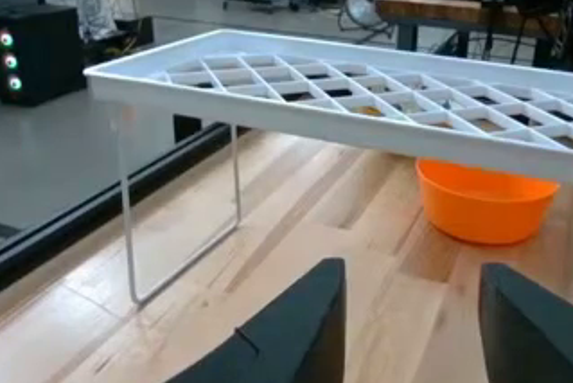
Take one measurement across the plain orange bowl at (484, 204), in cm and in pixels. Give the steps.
Physical size ≈ 9.8 cm
Edges: (422, 195), (544, 218)
Size in pixels = √((544 - 422)² + (218 - 195)²) = 124 px
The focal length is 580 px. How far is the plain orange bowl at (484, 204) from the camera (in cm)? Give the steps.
Distance = focal length · physical size / size in pixels = 580 · 9.8 / 124 = 45.8 cm
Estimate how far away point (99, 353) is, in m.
0.337
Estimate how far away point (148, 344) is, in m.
0.346
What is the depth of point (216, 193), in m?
0.524
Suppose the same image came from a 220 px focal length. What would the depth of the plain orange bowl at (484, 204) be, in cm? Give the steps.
Distance = focal length · physical size / size in pixels = 220 · 9.8 / 124 = 17.4 cm
